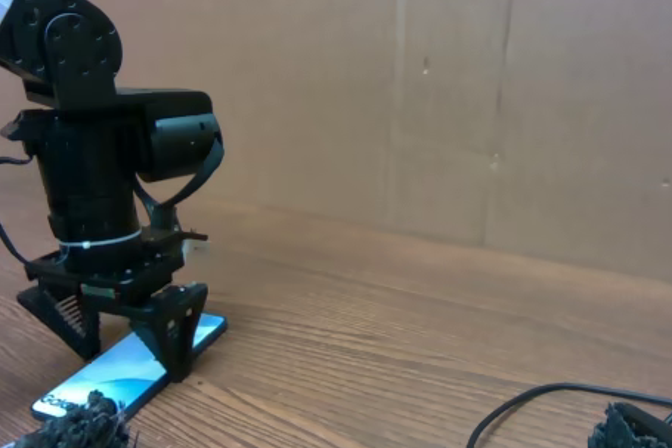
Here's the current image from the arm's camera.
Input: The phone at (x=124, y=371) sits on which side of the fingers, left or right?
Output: Confirmed: left.
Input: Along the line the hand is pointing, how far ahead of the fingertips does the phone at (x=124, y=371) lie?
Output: 24.3 cm or so.
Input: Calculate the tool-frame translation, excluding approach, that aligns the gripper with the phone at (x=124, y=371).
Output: It's 20.5 cm to the left and 18.4 cm down.
